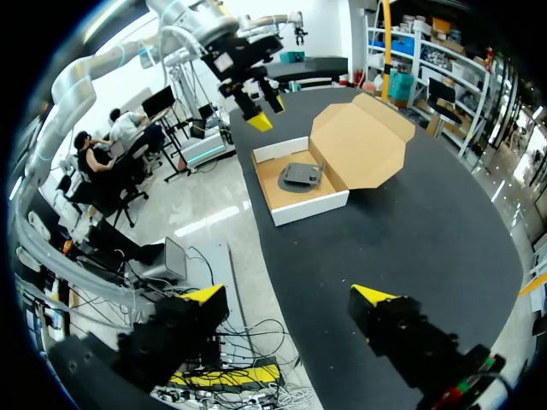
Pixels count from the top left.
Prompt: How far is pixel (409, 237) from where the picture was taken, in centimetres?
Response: Estimated at 28.0 centimetres.

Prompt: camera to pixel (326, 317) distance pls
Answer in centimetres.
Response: It's 23.4 centimetres away.

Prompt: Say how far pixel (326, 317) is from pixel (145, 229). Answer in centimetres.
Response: roughly 186.7 centimetres

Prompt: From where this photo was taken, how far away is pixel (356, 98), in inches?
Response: I'd say 12.9 inches.

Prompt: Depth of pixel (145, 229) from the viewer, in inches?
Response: I'd estimate 54.7 inches.

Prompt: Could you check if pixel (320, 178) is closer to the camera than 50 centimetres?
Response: Yes

